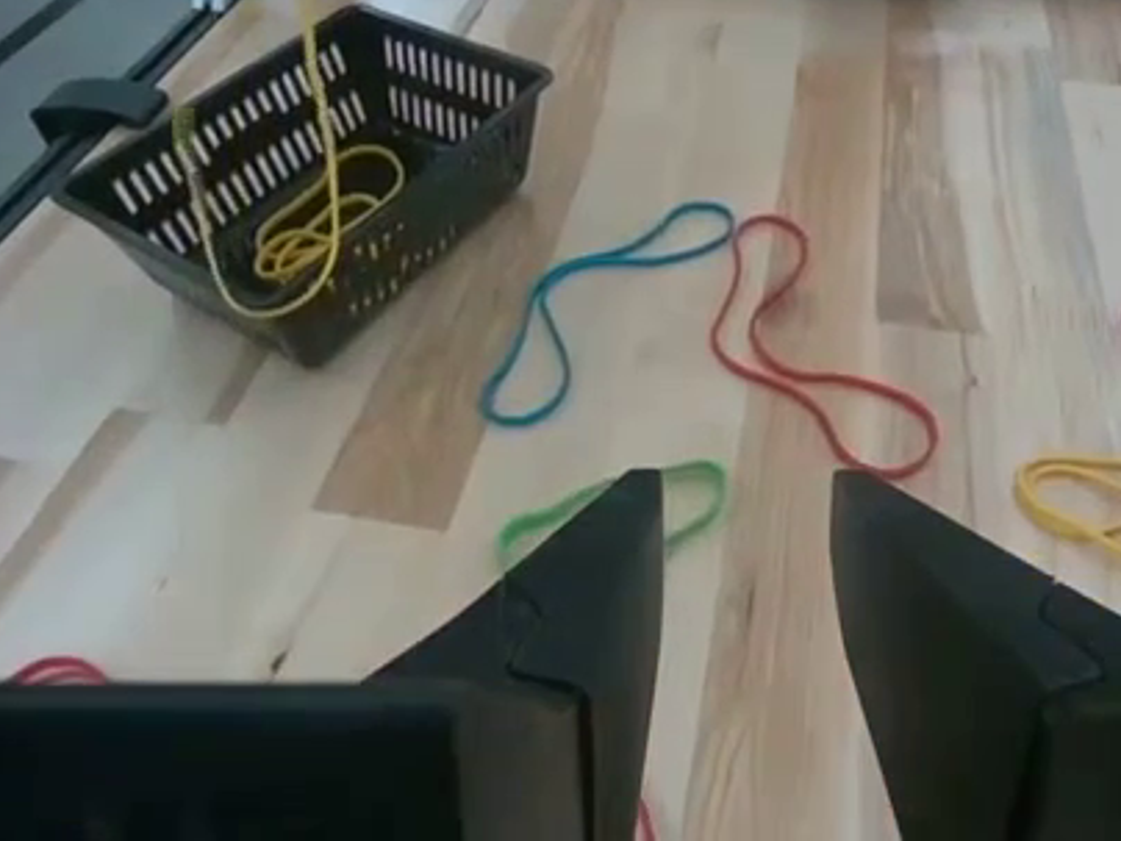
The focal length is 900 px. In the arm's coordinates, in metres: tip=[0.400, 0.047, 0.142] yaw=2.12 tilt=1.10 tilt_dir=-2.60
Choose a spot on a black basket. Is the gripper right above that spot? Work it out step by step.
Black basket: pixel (428, 95)
Where the gripper would land: below the picture
Gap right in the picture ≈ -0.114 m
Gap up in the picture ≈ 0.290 m
Picture right, in the arm's axes = (cos(yaw), sin(yaw)) = (cos(2.12), sin(2.12)) = (-0.522, 0.853)
Picture up, in the arm's axes = (-sin(yaw), cos(yaw)) = (-0.853, -0.522)
Move = gap right × picture right + gap up × picture up = -0.114 × (-0.522, 0.853) + 0.290 × (-0.853, -0.522) = (-0.188, -0.249) m
Goal = tip + move = (0.400, 0.047) + (-0.188, -0.249) = (0.212, -0.202) m
Length of the move = √((-0.188)² + (-0.249)²) = 0.312 m
Lined up (within 0.02 m)? 0.312 ≥ 0.02, so no
